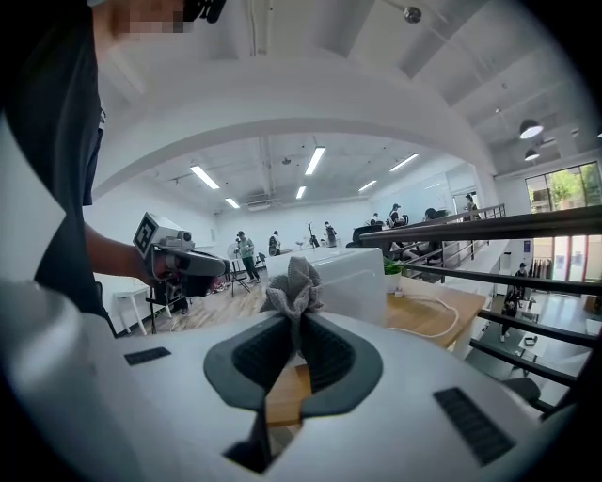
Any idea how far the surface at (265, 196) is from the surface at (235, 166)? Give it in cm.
around 228.8 cm

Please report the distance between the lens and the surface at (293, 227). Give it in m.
around 5.913 m

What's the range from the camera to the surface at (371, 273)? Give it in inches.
around 13.4 in

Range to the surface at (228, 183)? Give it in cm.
around 442.9 cm

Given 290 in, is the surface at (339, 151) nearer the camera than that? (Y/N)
Y

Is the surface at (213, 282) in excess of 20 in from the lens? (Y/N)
N

